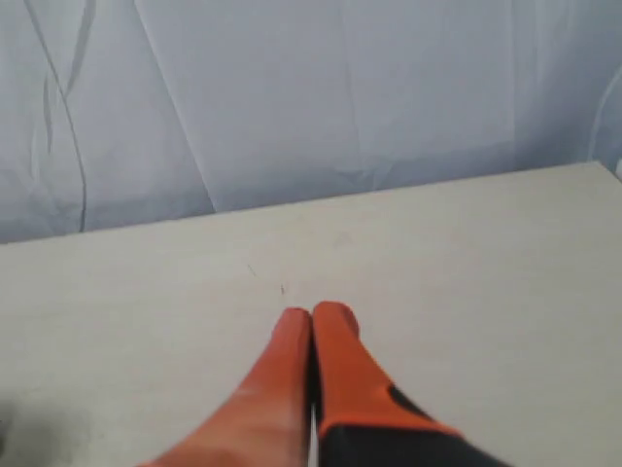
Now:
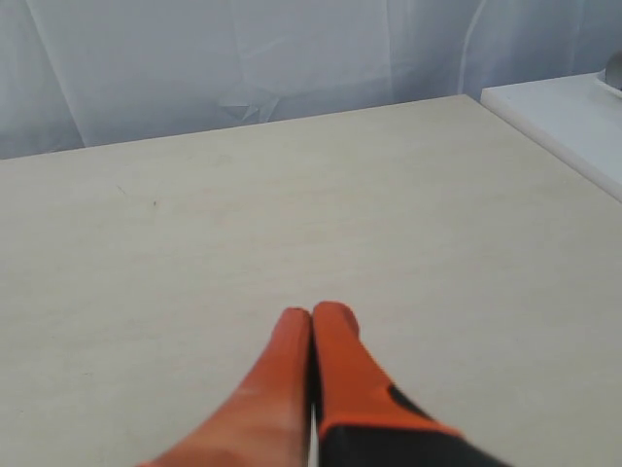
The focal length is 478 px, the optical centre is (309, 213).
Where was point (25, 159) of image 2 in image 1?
[166, 227]
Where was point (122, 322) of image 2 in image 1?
hidden
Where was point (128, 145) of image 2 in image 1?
[253, 215]
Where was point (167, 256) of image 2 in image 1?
hidden
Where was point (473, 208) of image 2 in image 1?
[610, 333]
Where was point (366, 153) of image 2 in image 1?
[489, 242]
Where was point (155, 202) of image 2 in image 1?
[283, 292]
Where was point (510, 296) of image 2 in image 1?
out of view
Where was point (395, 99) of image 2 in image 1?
[516, 161]
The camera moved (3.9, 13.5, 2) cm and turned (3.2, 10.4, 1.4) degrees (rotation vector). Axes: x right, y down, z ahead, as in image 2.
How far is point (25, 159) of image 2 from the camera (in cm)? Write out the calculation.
In image 1: (166, 227)
Lens distortion: small
Without the rotation = (166, 227) rotated by (-3.2, -10.4, -1.4) degrees = (65, 261)
Disparity in y = 261 - 159 = 102 px
Pixels from centre = 261 - 213 = 48 px
Depth = (focal length * move down - pixels from centre * move ahead) / disparity = (478 * 13.5 - 48 * 2) / 102 = (6453 - 96) / 102 = 6357 / 102 = 62.3 cm
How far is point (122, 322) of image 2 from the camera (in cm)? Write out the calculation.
In image 1: hidden, so can't triangulate
Depth: about 36.7 cm
